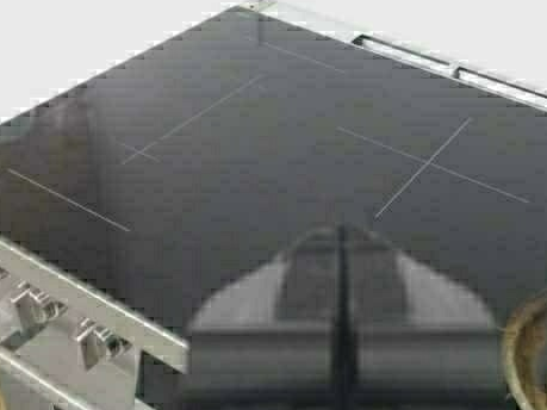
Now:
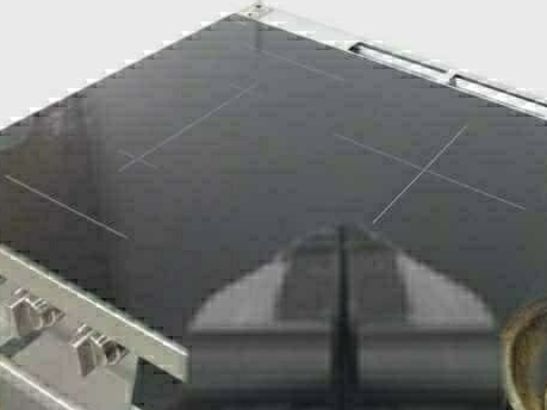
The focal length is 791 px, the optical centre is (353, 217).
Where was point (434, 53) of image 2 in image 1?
[432, 43]
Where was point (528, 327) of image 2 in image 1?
[532, 321]
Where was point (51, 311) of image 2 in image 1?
[54, 305]
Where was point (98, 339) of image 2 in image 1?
[101, 332]
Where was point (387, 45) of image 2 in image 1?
[388, 36]
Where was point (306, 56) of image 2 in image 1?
[307, 47]
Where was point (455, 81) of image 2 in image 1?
[459, 74]
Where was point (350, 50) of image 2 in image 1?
[352, 42]
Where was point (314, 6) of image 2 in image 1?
out of view
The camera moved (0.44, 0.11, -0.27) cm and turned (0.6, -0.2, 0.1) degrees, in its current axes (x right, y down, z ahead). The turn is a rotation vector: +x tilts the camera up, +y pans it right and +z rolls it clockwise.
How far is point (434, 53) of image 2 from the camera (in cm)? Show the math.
Same point in image 1: (432, 43)
Lens distortion: small
Without the rotation = (432, 43) rotated by (-0.6, 0.2, -0.1) degrees = (434, 51)
Disparity in y = 51 - 53 = -2 px, too small to triangulate
Depth ≈ 98.6 cm
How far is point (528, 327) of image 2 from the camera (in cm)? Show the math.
Same point in image 1: (532, 321)
Lens distortion: small
Without the rotation = (532, 321) rotated by (-0.6, 0.2, -0.1) degrees = (535, 329)
Disparity in x = 535 - 528 = 7 px, too small to triangulate
Depth ≈ 59.3 cm
